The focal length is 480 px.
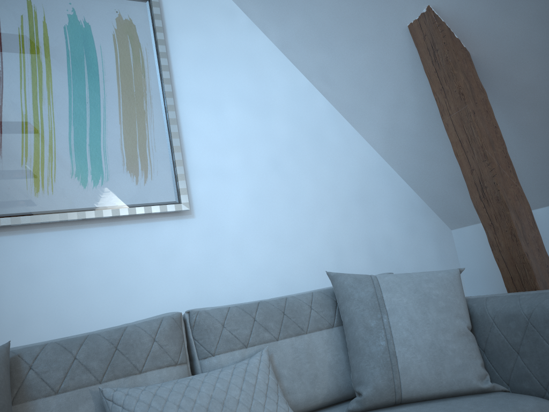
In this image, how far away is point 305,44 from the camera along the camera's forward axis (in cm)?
267

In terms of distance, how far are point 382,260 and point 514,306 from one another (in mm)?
1204

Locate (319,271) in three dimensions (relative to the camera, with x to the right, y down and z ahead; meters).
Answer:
(0.25, 0.35, 2.58)

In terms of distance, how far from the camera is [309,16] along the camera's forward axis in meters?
2.51

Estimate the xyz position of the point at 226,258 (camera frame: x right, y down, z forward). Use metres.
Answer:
(-0.24, 0.26, 2.36)

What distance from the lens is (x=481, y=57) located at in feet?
6.97

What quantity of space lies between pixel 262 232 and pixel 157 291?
62 centimetres

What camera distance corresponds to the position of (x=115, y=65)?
90.8 inches

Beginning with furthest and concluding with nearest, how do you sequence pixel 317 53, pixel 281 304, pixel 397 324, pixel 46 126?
pixel 317 53, pixel 46 126, pixel 281 304, pixel 397 324

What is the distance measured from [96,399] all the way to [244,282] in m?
1.09

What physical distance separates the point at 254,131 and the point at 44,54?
3.53 feet

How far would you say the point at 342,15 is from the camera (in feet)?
7.84

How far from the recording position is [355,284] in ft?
5.73

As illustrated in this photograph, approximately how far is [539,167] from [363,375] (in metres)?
1.50

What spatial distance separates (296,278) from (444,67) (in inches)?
49.1

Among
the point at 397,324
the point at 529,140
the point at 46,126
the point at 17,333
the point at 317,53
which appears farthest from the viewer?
the point at 317,53

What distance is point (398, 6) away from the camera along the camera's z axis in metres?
2.18

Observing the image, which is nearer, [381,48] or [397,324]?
[397,324]

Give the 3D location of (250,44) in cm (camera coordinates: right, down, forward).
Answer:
(-14, -92, 273)

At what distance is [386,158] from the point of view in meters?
2.96

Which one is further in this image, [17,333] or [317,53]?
[317,53]

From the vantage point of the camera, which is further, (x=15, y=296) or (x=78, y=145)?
(x=78, y=145)

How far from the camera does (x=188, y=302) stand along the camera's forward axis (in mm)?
2231
